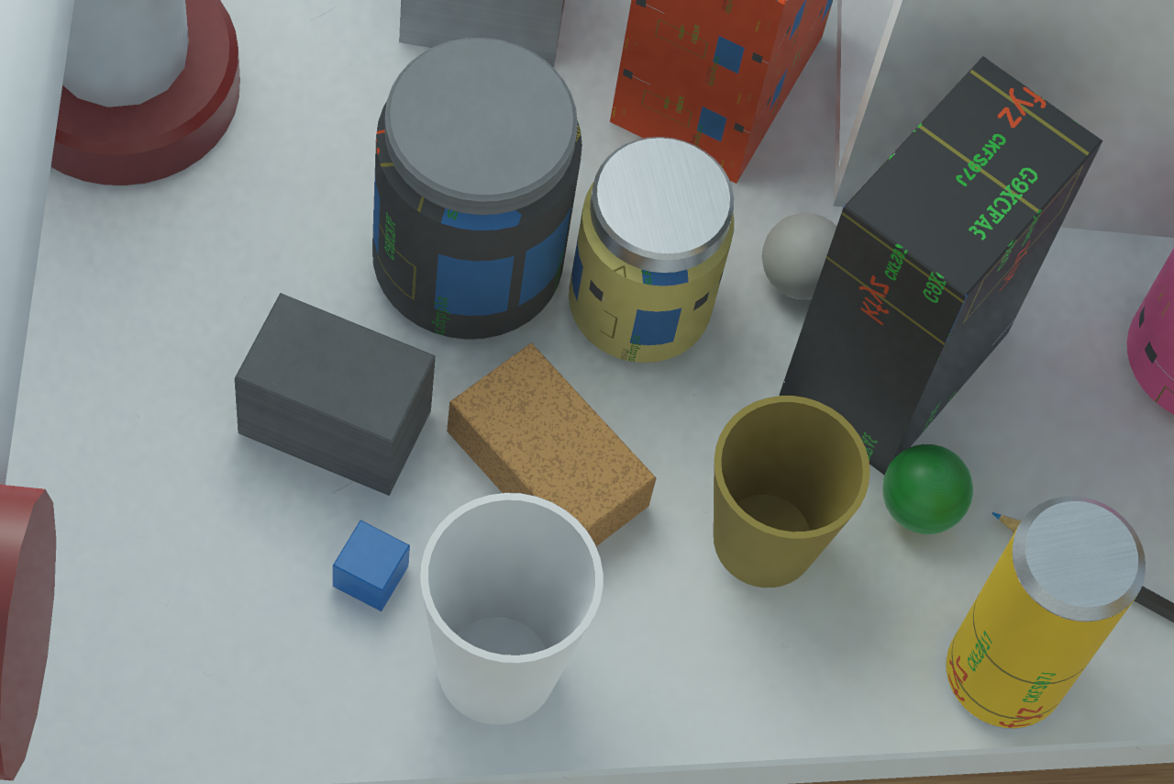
Depth of point x=477, y=270 from the viewer? Use a full sentence.
Measured from the camera, point x=477, y=270 is 114.5 cm away.
Report the depth value at the cube at pixel x=371, y=565. Use a full sentence.
The range from the camera to the cube at pixel x=371, y=565 is 112.9 cm.
Give the depth of the cup at pixel x=784, y=487 relative to the camera. Use a full sentence.
Relative to the camera, the cup at pixel x=784, y=487 sits at a depth of 117.6 cm.
Tell me the distance from the camera to the block at pixel x=334, y=393. Use a full sentence.
The block at pixel x=334, y=393 is at a depth of 112.9 cm.
Report the point-to-point distance between point x=477, y=270 and point x=703, y=277. Use a full sentence.
The actual distance between point x=477, y=270 and point x=703, y=277 is close to 9.7 cm.
From this vantage point, how far off is point x=910, y=101? Use a full sentence.
Seen from the camera, point x=910, y=101 lies at a depth of 117.5 cm.
If I'm looking through this camera, how far away is point x=609, y=473? Use a full sentence.
The range from the camera to point x=609, y=473 is 115.0 cm.
